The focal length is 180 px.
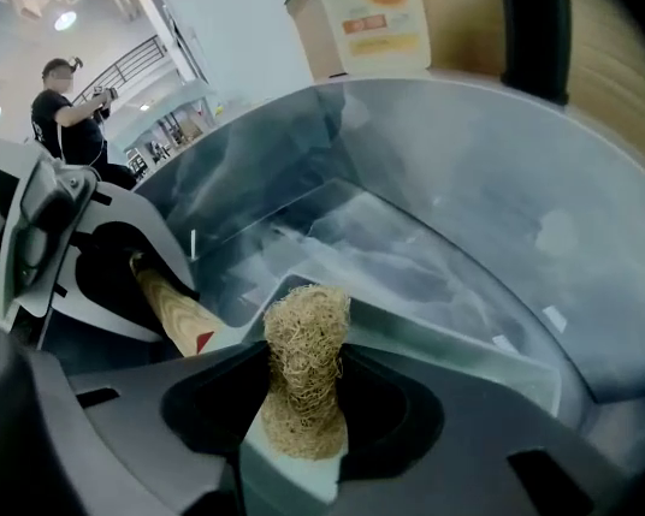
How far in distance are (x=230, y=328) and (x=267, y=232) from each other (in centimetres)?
13.9

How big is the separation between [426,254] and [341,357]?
12.8 cm

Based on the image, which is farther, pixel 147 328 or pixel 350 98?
pixel 350 98

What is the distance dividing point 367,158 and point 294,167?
94 millimetres

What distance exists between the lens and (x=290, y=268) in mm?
182

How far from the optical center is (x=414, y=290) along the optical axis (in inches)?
5.66

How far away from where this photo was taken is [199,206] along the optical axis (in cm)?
18.4

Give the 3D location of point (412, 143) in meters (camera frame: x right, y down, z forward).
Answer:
(0.075, -0.093, 0.128)

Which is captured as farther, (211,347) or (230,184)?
(230,184)

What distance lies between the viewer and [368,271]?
16.4cm

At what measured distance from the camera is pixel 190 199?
174mm

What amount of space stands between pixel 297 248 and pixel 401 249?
107 mm

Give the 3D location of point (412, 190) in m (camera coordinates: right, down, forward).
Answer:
(0.088, -0.065, 0.163)

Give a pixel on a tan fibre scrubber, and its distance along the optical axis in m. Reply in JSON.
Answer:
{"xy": [307, 342], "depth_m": 0.085}

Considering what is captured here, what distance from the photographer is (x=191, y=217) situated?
186 mm

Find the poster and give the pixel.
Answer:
(364, 3)

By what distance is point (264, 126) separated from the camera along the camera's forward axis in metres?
0.170

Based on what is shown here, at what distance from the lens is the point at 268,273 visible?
0.184 metres

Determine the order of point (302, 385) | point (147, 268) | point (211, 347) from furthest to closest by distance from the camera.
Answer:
point (147, 268)
point (211, 347)
point (302, 385)
